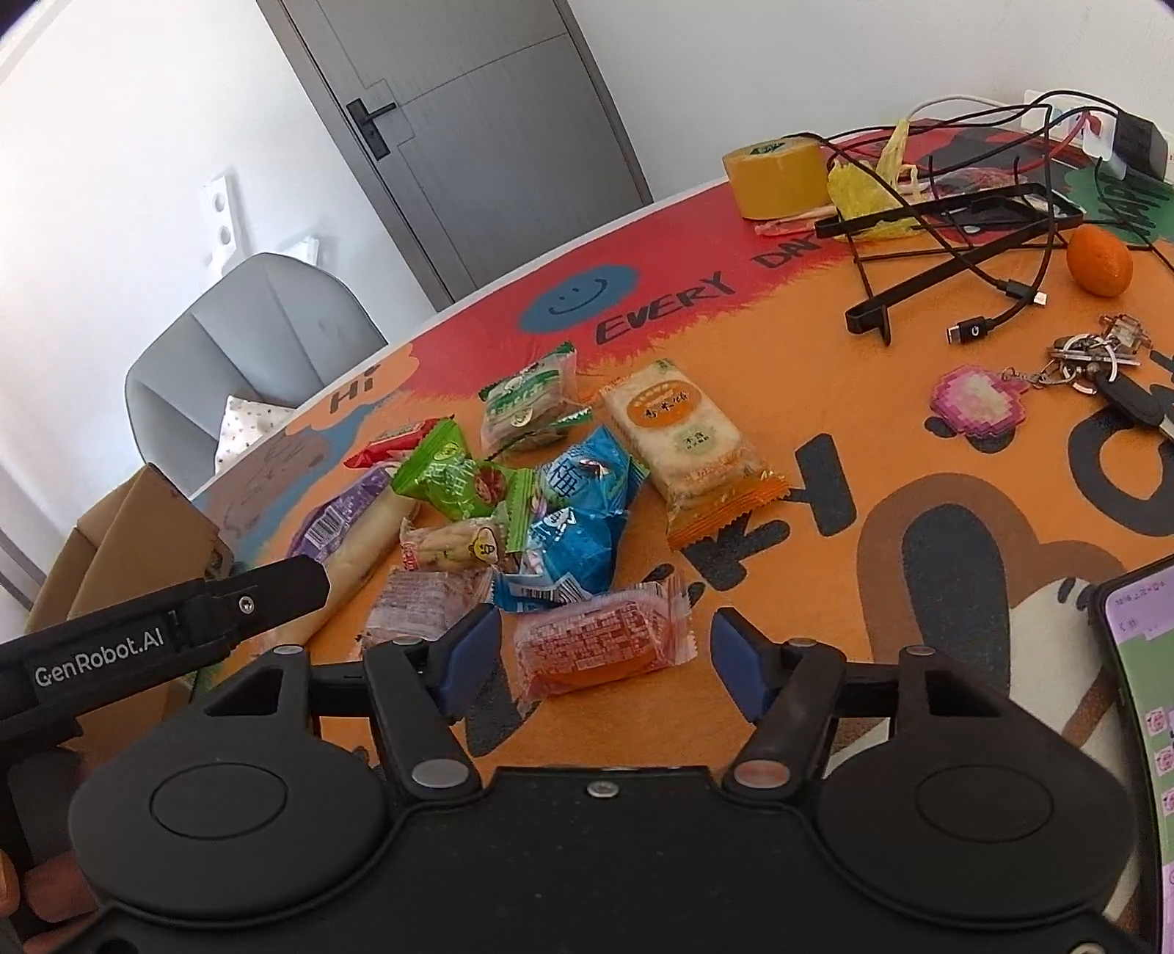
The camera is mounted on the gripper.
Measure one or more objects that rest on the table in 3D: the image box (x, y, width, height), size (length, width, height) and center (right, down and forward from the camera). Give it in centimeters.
pink wrapped snack: [514, 574, 183, 136], [6.0, 2.4, 2.4], [0.3, 5.2, 16.6] cm
rice cracker packet: [600, 359, 187, 191], [8.1, 4.4, 2.4], [3.6, -1.1, 21.1] cm

